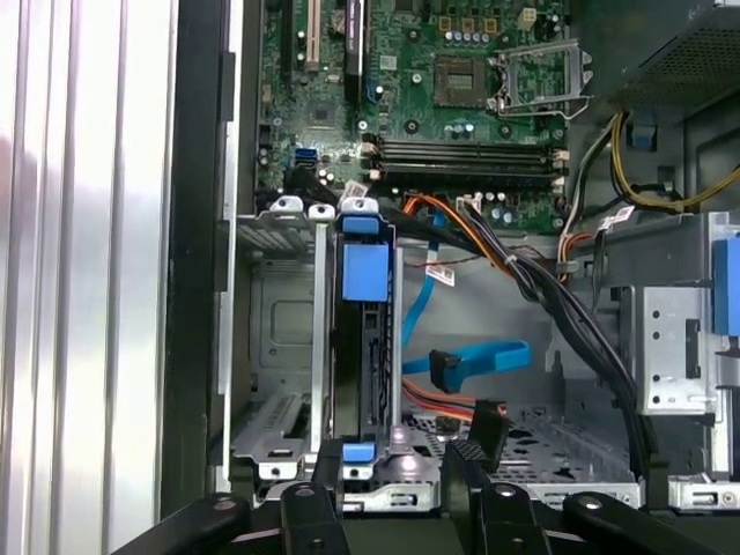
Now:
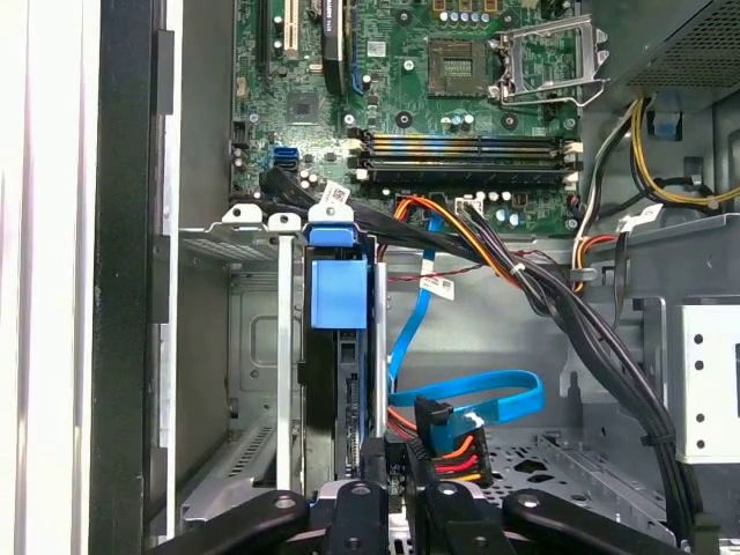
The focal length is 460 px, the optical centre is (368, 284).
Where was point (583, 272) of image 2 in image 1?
[567, 265]
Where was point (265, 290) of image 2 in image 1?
[283, 277]
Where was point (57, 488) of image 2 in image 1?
[91, 452]
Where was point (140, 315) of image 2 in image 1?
[206, 284]
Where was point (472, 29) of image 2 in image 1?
[473, 47]
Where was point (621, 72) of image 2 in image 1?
[603, 90]
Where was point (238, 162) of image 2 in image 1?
[264, 161]
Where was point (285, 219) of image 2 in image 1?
[321, 209]
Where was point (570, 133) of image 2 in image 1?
[558, 142]
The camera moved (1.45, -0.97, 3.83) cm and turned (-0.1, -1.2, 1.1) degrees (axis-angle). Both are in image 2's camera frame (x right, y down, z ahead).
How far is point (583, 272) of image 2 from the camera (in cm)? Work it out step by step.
Same point in image 1: (567, 265)
Lens distortion: small
Without the rotation = (567, 265) rotated by (0.1, 1.2, -1.1) degrees = (578, 260)
Shift in y = 260 - 272 = -12 px
Pixels from centre = 260 - 284 = -24 px
Depth = (focal length · move down - pixels from centre · move ahead) / shift = (460 · (-0.97) - (-24) · 3.83) / (-12) = (-446.2 - (-91.92)) / (-12) = -354.28 / (-12) = 29.5 cm
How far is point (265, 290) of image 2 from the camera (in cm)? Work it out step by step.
Same point in image 1: (283, 277)
Lens distortion: small
Without the rotation = (283, 277) rotated by (0.1, 1.2, -1.1) degrees = (293, 278)
Shift in x = 293 - 265 = 28 px
Pixels from centre = 293 - 368 = -75 px
Depth = (focal length · move right - pixels from centre · move ahead) / shift = (460 · 1.45 - (-75) · 3.83) / 28 = (667 - (-287.25)) / 28 = 954.25 / 28 = 34.1 cm
